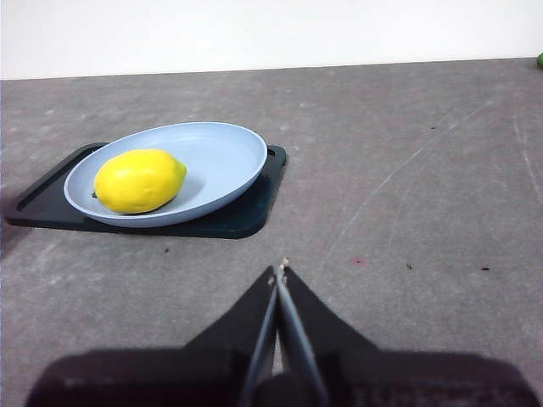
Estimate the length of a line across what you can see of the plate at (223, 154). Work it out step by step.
Actual size ≈ 18.9 cm
Edges: (64, 195), (265, 155)
Apparent size = √((265 − 64)² + (195 − 155)²) = 205 px
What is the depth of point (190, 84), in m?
0.710
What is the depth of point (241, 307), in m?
0.097
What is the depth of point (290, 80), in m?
0.675
